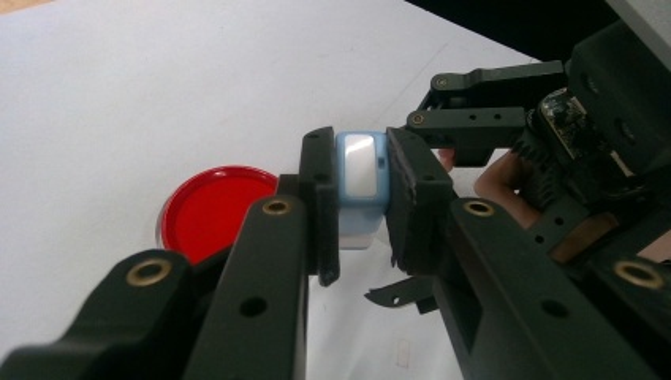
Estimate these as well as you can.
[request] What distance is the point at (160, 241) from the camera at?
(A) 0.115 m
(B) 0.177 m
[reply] B
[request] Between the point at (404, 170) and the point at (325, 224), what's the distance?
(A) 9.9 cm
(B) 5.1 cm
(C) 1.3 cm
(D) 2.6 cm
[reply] D
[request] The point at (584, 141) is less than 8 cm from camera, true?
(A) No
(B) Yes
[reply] A
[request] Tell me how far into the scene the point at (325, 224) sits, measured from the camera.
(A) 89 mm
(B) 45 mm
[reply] A
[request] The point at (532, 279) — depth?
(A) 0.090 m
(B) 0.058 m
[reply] B
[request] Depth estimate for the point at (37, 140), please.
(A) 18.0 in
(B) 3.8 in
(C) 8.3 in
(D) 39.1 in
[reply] C
